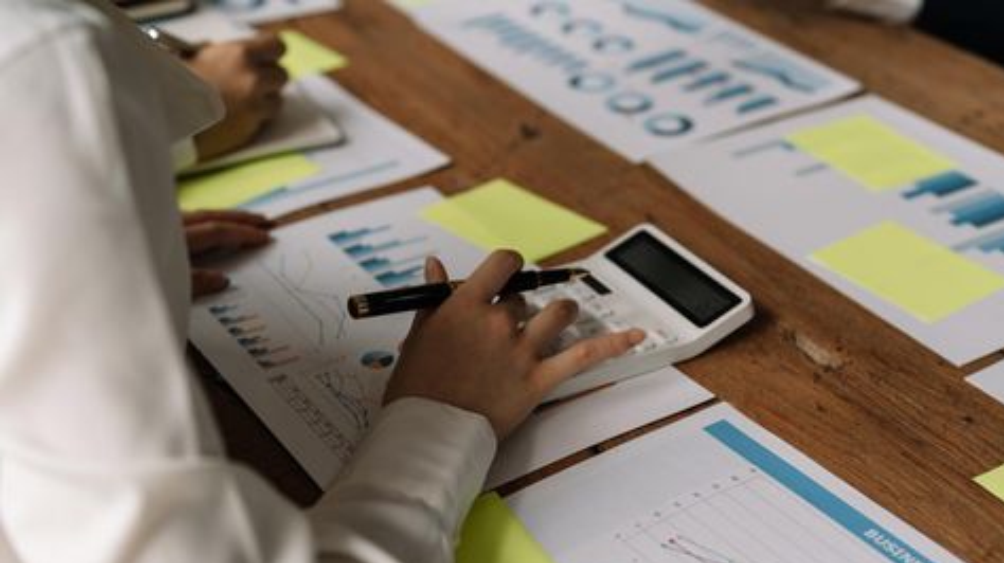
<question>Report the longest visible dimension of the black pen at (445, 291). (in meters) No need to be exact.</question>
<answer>Around 0.12 m, longest side.</answer>
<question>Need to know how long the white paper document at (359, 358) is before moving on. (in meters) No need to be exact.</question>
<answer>Best guess, 0.28 m.</answer>
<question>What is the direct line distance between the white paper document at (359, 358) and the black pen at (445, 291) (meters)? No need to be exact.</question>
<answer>It's about 0.07 m.</answer>
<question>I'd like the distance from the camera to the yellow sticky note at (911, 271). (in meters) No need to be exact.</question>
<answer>I'd estimate 1.10 m.</answer>
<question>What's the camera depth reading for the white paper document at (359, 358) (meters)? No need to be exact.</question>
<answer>Looks like 1.02 m.</answer>
